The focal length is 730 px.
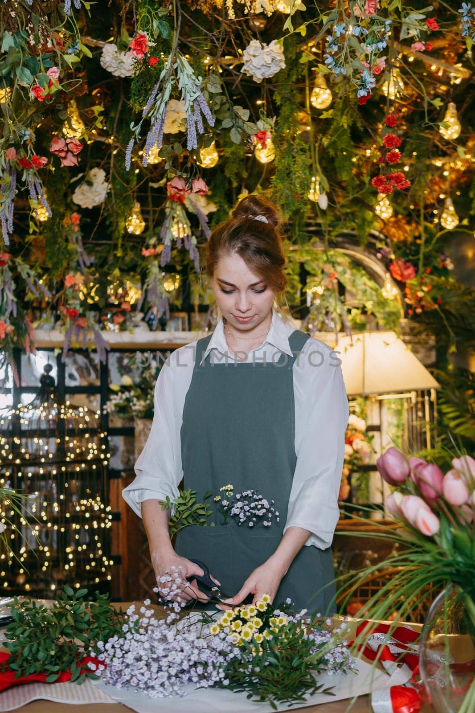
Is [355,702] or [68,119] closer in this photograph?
[355,702]

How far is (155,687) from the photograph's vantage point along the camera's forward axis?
3.58 ft

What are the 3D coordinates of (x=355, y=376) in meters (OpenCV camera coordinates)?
(0.65, 0.11, 4.01)

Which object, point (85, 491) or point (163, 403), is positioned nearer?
point (163, 403)

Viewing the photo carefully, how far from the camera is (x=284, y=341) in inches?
75.6

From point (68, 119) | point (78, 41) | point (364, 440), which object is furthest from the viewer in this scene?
point (364, 440)

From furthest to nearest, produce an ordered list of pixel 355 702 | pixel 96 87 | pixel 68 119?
pixel 96 87 → pixel 68 119 → pixel 355 702

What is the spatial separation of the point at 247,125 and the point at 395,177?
2.78 feet

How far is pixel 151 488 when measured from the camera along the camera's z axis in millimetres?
1778

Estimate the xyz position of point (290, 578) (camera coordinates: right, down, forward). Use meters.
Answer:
(0.13, 0.54, 1.77)

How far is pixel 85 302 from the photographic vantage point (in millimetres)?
3887

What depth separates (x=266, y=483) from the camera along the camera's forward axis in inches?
70.5

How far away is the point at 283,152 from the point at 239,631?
6.46ft

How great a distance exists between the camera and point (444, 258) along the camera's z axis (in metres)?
4.67

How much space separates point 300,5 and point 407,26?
0.55m

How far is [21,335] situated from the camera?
3684 millimetres

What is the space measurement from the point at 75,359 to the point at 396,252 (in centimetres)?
220

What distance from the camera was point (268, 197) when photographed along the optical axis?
9.20 ft

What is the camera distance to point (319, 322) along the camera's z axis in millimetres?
4172

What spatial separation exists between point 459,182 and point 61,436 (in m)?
2.84

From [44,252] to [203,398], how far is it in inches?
90.4

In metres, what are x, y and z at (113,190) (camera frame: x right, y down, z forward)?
(-0.52, -0.69, 3.04)

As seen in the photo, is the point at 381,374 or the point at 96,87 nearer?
the point at 96,87
